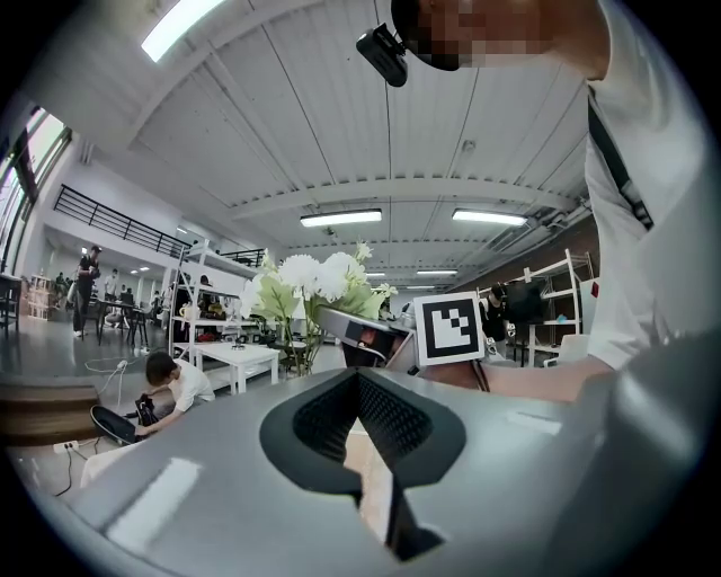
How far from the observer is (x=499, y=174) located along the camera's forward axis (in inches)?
64.12

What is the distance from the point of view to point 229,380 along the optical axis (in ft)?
6.424

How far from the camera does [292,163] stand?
67.78 inches

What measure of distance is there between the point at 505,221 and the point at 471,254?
230.9 centimetres

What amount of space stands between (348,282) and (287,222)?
342.4cm

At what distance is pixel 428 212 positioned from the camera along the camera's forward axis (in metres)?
2.705

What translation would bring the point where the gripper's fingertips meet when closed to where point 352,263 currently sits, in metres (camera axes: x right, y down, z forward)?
(-0.017, -0.085, 0.117)

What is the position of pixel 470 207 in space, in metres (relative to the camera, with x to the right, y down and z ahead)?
(1.889, -1.333, 2.423)

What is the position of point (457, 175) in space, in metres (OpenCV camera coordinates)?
(1.307, -1.468, 1.816)

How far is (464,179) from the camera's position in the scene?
72.59 inches

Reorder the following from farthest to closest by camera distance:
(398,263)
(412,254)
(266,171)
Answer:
(398,263)
(412,254)
(266,171)

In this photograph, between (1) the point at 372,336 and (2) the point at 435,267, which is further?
(2) the point at 435,267

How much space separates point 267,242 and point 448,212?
3784 mm

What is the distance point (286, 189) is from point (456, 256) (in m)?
4.600

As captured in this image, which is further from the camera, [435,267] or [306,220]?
[435,267]

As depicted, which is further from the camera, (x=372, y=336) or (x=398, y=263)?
(x=398, y=263)

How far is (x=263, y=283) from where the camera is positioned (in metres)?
0.179

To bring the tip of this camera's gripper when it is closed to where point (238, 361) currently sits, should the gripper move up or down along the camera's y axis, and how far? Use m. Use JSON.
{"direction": "down", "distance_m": 0.605}

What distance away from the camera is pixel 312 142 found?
1447 mm

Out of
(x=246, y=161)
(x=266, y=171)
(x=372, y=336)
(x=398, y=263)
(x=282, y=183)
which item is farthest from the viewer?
(x=398, y=263)

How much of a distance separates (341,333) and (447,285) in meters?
6.349

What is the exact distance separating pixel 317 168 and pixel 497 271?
5506 mm

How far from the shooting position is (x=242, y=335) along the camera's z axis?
2.459 metres

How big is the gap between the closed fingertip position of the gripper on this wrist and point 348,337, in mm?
78

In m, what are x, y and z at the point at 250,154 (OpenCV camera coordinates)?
(-1.249, -1.531, 1.483)

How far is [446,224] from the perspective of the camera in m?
3.067

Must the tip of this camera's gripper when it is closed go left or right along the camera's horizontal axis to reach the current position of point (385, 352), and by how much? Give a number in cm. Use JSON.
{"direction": "right", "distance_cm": 2.2}
